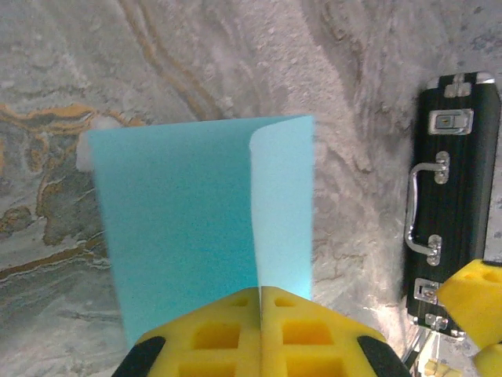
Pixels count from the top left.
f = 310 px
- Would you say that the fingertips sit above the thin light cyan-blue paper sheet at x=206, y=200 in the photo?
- No.
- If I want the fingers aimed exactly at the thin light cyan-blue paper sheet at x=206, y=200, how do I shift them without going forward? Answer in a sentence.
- Relative to where the gripper currently aims, the thin light cyan-blue paper sheet lies 21 mm to the left and 15 mm up.
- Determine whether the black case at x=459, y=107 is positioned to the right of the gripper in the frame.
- Yes.
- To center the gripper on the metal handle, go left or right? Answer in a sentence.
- Relative to my fingers, the metal handle is on my right.
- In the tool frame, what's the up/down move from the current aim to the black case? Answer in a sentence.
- To line the gripper up with the black case in its own frame, it must move 10 mm up.
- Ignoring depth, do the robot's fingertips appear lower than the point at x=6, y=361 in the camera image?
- No.
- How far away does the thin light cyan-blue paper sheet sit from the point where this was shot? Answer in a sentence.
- The camera sees the thin light cyan-blue paper sheet at a depth of 122 mm.
